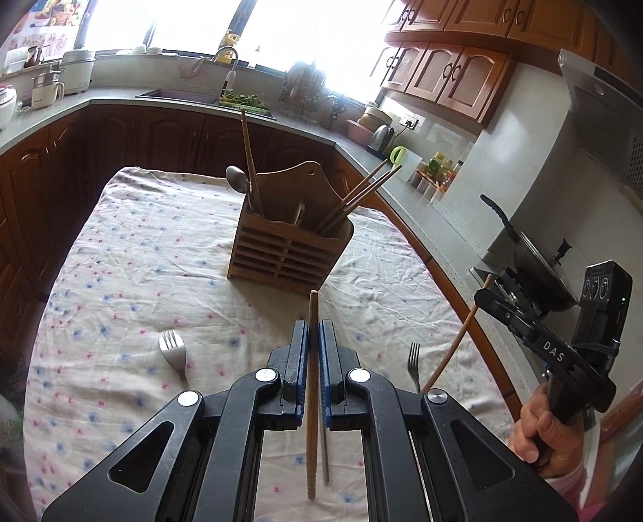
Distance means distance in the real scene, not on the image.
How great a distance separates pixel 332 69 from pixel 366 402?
2176 millimetres

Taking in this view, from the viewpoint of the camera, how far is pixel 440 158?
1253 mm

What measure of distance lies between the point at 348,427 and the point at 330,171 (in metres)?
1.372

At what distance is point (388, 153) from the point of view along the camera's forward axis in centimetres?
150.7

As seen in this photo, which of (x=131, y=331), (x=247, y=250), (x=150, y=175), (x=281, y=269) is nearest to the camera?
(x=131, y=331)

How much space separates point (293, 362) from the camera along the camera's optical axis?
8.3 centimetres

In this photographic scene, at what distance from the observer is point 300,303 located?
0.382 metres

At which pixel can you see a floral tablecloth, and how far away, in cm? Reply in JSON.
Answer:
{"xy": [139, 248], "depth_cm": 31.4}

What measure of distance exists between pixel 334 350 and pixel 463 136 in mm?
1528

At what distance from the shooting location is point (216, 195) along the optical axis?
0.512 metres

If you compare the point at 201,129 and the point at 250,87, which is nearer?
the point at 201,129

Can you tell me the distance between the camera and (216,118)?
102.7cm

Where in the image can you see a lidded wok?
(535, 257)

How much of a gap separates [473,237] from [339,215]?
2.548 feet

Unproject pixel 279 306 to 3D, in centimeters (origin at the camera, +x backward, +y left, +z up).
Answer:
(-36.0, 6.2, -6.6)

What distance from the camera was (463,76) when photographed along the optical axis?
827 millimetres

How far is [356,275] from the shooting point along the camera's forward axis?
50.0 cm

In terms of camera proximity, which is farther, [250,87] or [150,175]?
[250,87]

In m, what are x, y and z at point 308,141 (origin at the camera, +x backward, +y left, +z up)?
(-1.259, 0.066, 0.647)
